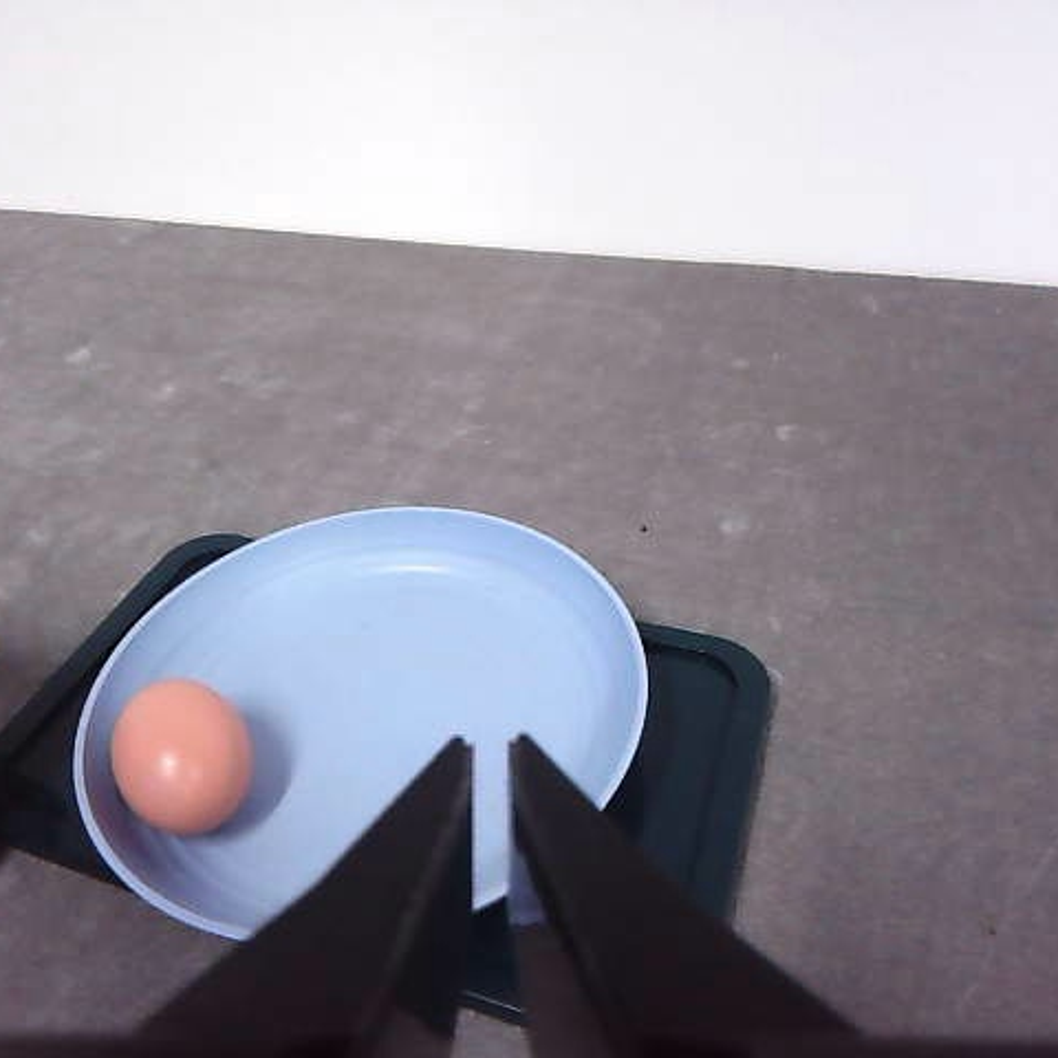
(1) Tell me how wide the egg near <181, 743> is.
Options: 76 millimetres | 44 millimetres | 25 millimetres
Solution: 44 millimetres
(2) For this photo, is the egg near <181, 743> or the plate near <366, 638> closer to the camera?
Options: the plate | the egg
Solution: the egg
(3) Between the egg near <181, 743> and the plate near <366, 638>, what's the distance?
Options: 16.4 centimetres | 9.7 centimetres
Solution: 9.7 centimetres
